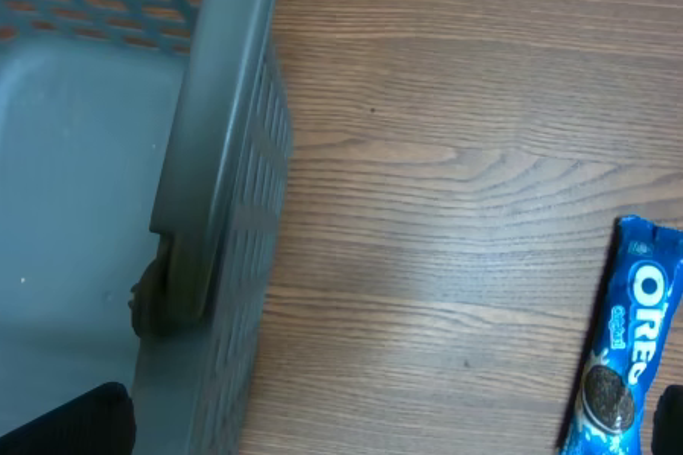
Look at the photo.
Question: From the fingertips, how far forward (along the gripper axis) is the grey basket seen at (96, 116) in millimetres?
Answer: 319 mm

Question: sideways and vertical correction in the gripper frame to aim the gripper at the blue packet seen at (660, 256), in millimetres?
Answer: right 202 mm, then down 100 mm

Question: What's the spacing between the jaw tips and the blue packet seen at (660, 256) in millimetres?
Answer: 337 mm

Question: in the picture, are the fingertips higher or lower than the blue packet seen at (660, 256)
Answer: lower

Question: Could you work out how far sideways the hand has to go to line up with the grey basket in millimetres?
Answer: left 231 mm

